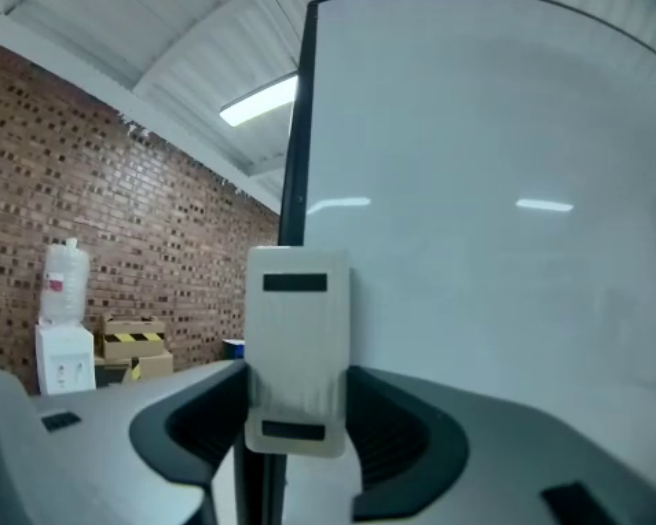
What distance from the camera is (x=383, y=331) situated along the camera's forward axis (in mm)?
119

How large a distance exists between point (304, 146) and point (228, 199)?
2445 millimetres

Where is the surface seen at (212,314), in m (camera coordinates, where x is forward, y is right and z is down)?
(1.958, -1.215, 0.564)

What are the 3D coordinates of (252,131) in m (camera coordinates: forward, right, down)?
(1.975, -0.814, -1.486)

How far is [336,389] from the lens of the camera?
9.0cm

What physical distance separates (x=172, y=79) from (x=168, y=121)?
1.342 ft

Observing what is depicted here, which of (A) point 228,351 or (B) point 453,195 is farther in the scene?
(A) point 228,351

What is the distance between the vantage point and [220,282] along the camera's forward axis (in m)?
2.090

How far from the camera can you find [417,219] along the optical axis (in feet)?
0.409

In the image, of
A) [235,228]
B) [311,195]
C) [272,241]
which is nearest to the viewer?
[311,195]

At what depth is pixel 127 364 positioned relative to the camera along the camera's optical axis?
0.835 metres

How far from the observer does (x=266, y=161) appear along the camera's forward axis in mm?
2519

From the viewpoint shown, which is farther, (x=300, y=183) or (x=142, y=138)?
(x=142, y=138)

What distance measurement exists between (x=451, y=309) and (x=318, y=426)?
9.5 cm

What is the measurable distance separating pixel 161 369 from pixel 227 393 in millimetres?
1581

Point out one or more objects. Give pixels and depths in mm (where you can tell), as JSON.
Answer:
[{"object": "whiteboard", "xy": [506, 197]}, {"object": "eraser", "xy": [297, 348], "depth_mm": 92}]

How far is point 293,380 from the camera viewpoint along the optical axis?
9.0 centimetres

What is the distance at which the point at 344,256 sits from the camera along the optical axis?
0.317ft
